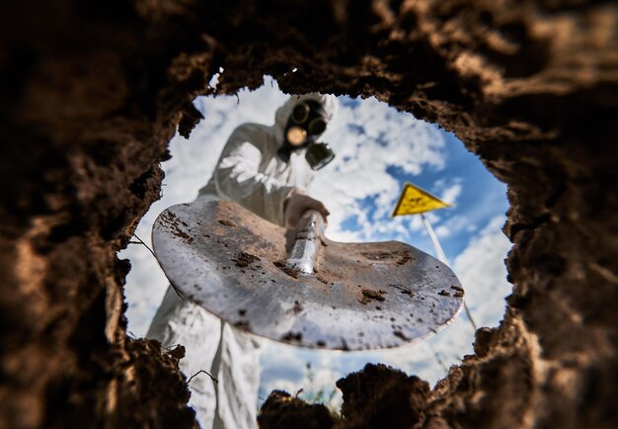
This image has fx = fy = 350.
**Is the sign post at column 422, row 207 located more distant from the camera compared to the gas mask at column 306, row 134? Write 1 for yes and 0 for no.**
1

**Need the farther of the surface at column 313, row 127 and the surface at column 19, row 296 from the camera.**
The surface at column 313, row 127 is further away.

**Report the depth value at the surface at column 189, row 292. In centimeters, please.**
Close to 35.0 cm.

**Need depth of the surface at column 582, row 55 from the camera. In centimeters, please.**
That's 23.9 cm.

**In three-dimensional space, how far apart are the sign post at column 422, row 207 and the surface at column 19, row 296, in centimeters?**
Estimated: 161.9 cm.

